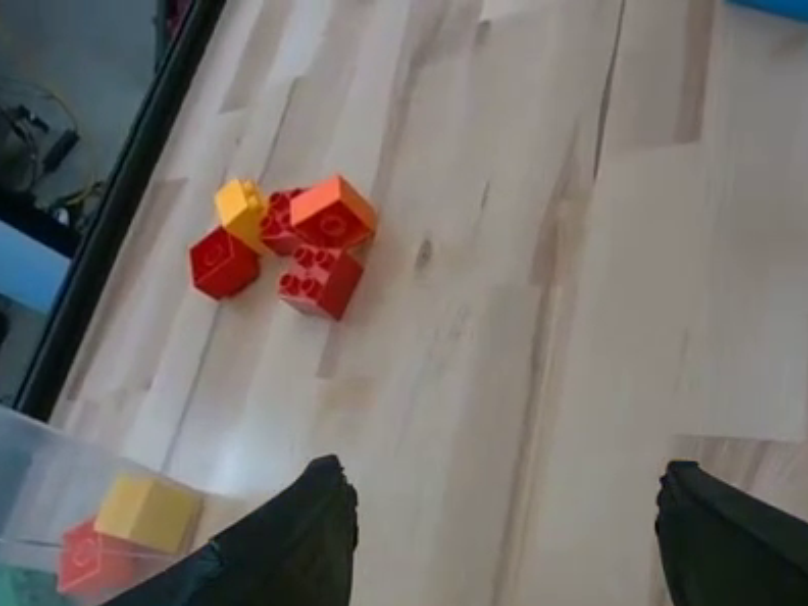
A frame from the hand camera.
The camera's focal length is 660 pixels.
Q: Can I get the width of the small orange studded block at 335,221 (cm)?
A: 3.7
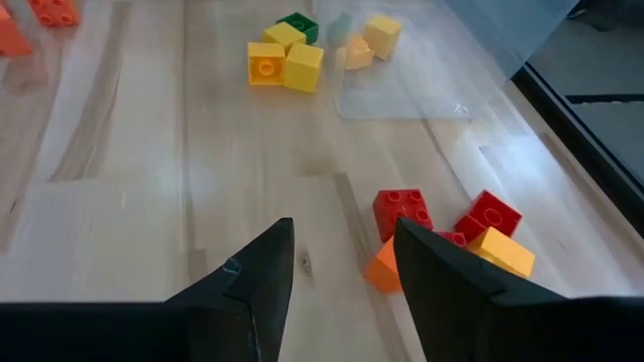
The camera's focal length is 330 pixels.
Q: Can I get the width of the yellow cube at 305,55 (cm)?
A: 3.1
